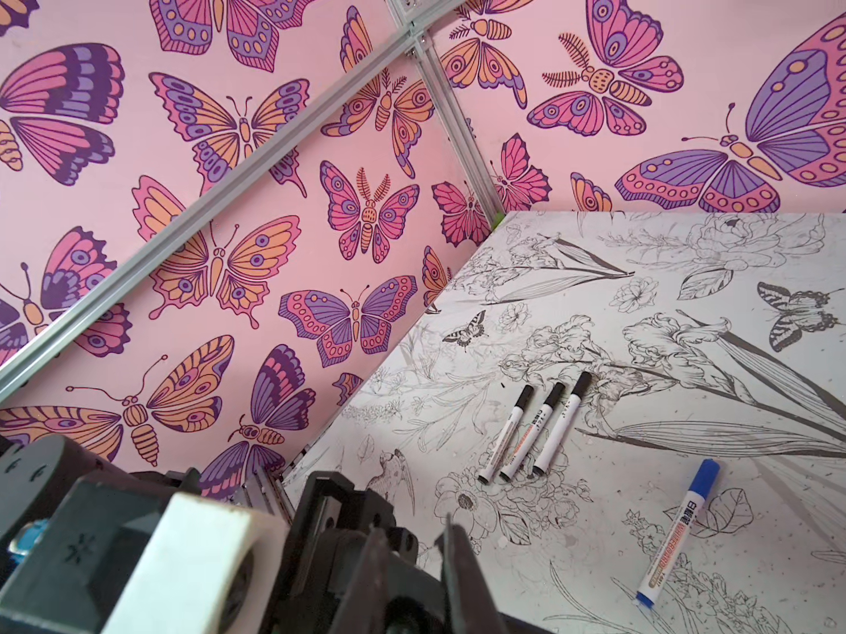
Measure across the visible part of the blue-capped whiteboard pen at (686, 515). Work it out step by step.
Real span ~ 13.8 cm
Opposite edges: (642, 605), (714, 460)
Apparent span = sqrt((714 - 642)**2 + (605 - 460)**2) = 162 px
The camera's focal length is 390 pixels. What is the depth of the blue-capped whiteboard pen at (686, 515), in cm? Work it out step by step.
Distance = focal length * real span / apparent span = 390 * 13.8 / 162 = 33.2 cm
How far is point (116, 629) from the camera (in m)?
0.07
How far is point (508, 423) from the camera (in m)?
0.50
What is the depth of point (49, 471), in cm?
14.6
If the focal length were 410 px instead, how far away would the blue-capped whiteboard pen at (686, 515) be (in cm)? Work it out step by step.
Distance = focal length * real span / apparent span = 410 * 13.8 / 162 = 34.9 cm
